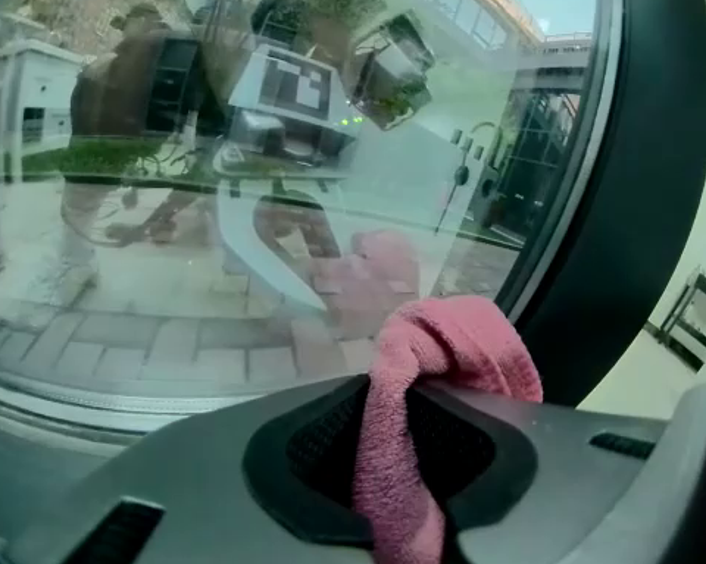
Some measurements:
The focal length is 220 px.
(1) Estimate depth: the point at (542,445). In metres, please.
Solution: The depth of the point at (542,445) is 0.036 m.
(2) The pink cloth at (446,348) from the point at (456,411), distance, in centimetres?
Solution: The pink cloth at (446,348) and the point at (456,411) are 3.3 cm apart.
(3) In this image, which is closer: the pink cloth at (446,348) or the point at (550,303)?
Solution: Between the pink cloth at (446,348) and the point at (550,303), the one that comes first in depth is the pink cloth at (446,348).
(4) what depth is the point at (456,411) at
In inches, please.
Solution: The range from the camera to the point at (456,411) is 2.4 in.
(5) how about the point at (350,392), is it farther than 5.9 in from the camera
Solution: No.
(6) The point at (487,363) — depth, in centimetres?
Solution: The estimated depth of the point at (487,363) from the camera is 8.4 cm.
